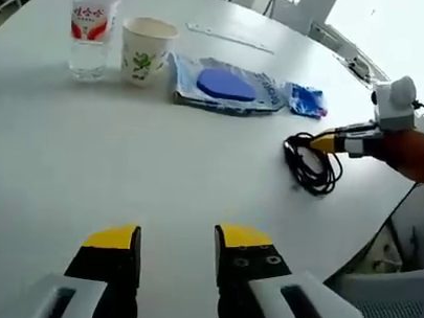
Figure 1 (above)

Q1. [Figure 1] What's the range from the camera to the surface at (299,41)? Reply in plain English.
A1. The depth is 99.0 cm.

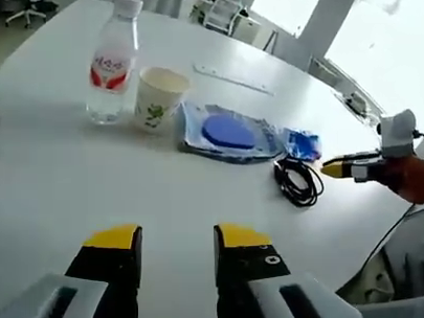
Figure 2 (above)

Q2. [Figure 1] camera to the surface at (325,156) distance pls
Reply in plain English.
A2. Looks like 34.5 cm.

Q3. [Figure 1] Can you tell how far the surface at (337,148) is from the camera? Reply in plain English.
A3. It's roughly 30.6 cm from the lens.

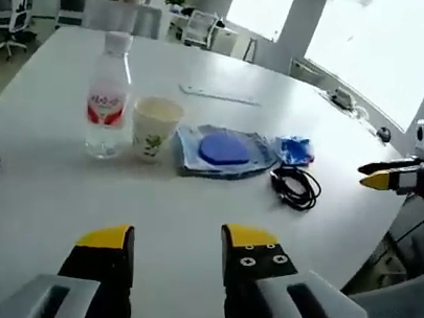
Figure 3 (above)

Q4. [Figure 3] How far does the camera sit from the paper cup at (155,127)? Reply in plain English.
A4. Estimated at 28.1 cm.

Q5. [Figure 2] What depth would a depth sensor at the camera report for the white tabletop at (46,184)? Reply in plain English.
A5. Roughly 18.6 cm from the viewpoint.

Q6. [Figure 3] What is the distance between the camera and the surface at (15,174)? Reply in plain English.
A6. The camera is 19.8 cm from the surface at (15,174).

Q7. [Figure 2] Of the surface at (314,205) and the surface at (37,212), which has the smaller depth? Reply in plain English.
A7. Pretty sure it's the surface at (37,212).

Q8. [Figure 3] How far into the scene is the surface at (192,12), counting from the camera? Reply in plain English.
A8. About 283.1 cm.

